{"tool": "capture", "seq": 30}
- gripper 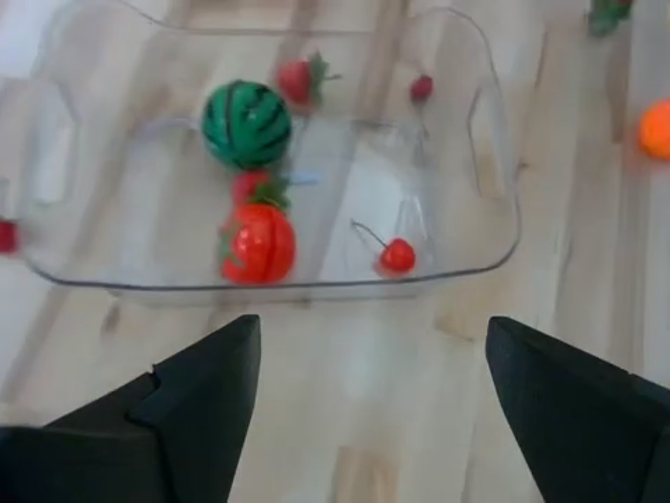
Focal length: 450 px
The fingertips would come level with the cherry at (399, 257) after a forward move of 20.2 centimeters.
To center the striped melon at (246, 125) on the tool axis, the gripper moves 6.8 centimeters to the left and 3.5 centimeters up.
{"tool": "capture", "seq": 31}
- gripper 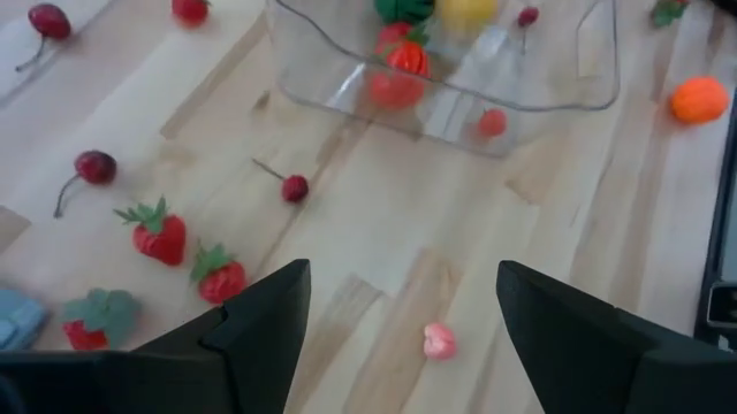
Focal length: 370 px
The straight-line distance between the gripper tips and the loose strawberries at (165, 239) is 19.1 centimeters.
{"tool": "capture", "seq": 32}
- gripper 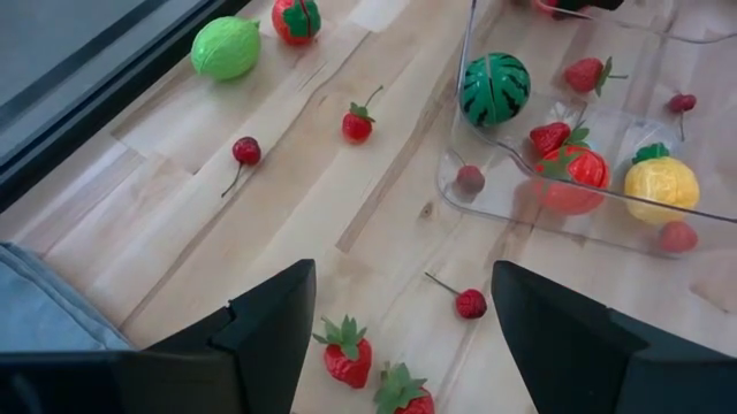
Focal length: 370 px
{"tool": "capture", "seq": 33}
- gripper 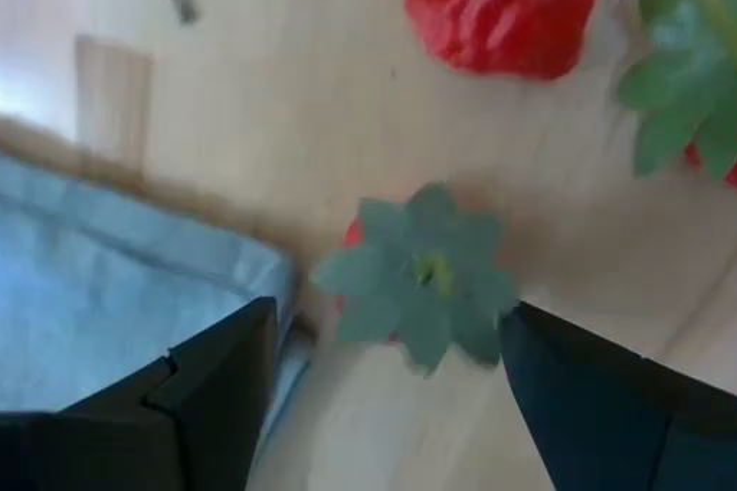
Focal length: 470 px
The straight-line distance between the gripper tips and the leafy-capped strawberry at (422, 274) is 2.0 centimeters.
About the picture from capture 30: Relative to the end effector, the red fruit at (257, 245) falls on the left.
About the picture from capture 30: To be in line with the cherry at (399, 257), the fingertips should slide 3.5 centimeters to the right.
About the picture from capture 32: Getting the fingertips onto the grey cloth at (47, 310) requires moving 22.4 centimeters to the left, 9.0 centimeters down and 10.8 centimeters forward.
